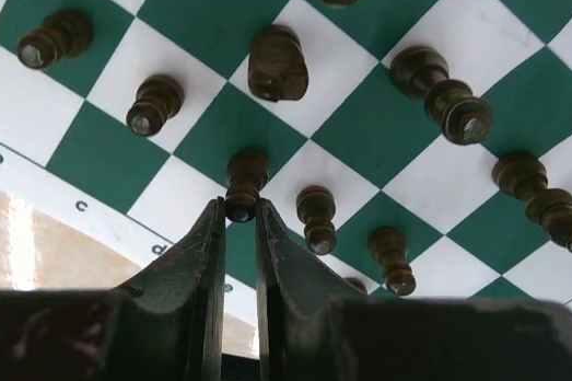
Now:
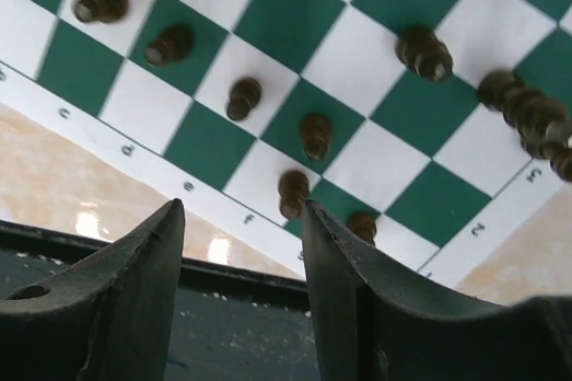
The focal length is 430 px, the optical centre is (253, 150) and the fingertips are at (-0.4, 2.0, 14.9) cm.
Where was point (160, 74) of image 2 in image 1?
[212, 175]
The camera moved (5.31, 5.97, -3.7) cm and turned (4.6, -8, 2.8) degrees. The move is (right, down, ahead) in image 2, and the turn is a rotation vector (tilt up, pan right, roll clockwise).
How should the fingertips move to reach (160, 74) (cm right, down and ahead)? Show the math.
Same point in image 1: (212, 175)
Lens distortion: small
With the camera's turn undone = (212, 175) rotated by (-4.6, 8, -2.8) degrees = (274, 210)
Parallax in y = 210 - 74 = 136 px
Pixels from centre = 210 - 150 = 60 px
Depth = (focal length · move down - pixels from centre · move ahead) / parallax = (430 · 5.97 - 60 · (-3.7)) / 136 = (2567.1 - (-222)) / 136 = 2789.1 / 136 = 20.5 cm
Right of the camera = (x - centre x) · depth / focal length = (160 - 253) · 20.5 / 430 = -4.4 cm
Down from the camera = (y - centre y) · depth / focal length = (74 - 150) · 20.5 / 430 = -3.6 cm
From the fingertips = (right, down, depth) - fingertips = (-4.4, -3.6, 20.5) - (-0.4, 2.0, 14.9) = (-4.0, -5.6, 5.6) cm
Is that point where the fingertips would close? no
